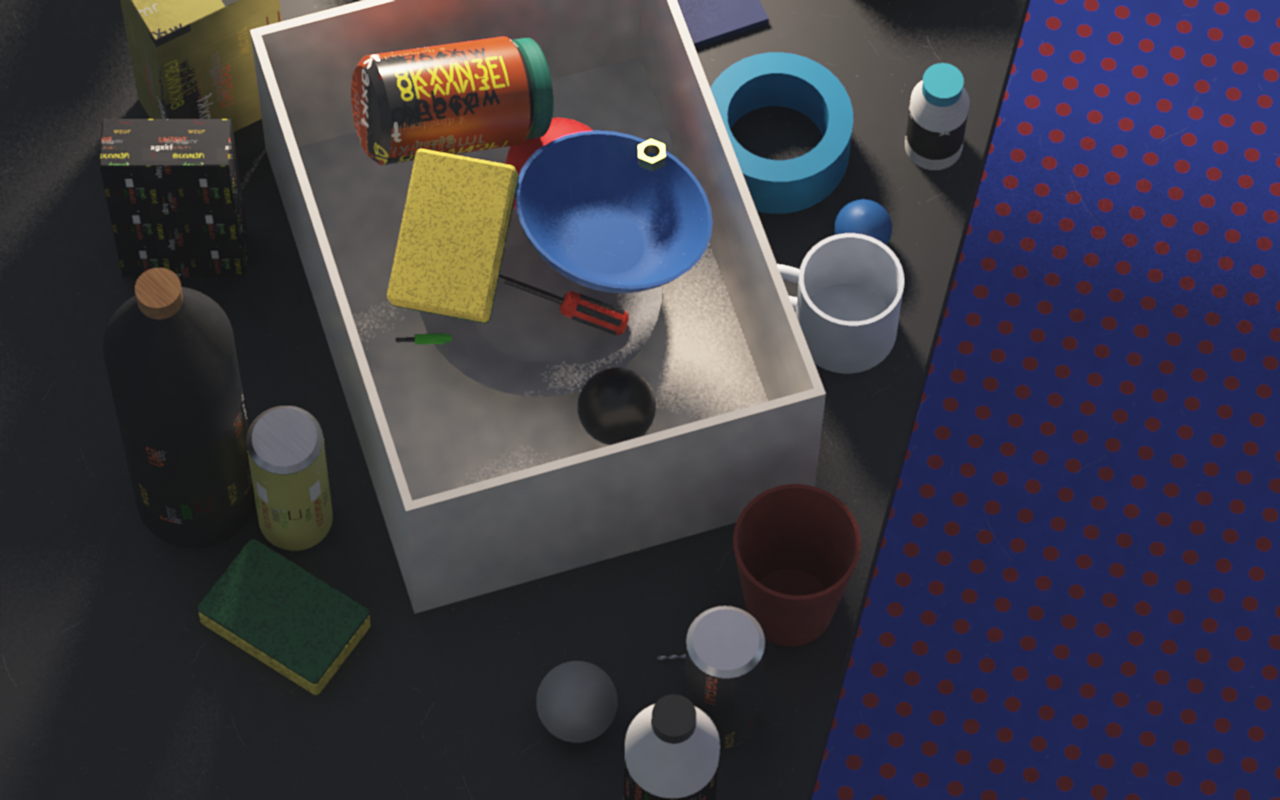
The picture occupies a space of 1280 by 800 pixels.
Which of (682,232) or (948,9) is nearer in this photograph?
(682,232)

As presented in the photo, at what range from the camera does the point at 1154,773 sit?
12.450 ft

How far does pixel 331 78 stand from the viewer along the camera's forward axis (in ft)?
10.051

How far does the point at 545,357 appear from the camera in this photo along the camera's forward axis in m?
3.051

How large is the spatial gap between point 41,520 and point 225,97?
0.350m

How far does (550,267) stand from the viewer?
308.5 centimetres

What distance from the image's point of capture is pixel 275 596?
9.647ft

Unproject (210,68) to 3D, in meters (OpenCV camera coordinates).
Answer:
(-0.315, -0.243, 3.050)

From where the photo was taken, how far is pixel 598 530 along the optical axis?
2938 millimetres

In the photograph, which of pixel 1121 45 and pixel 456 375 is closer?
pixel 456 375

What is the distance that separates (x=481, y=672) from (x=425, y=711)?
0.161ft

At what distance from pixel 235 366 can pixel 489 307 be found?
0.209 metres

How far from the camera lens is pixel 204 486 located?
114.18 inches

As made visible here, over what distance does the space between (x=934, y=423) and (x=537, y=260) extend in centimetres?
94.5

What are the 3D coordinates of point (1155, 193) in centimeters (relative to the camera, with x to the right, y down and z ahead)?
(50.5, -20.2, 407.1)

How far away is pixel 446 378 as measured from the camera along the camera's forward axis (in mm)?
3047
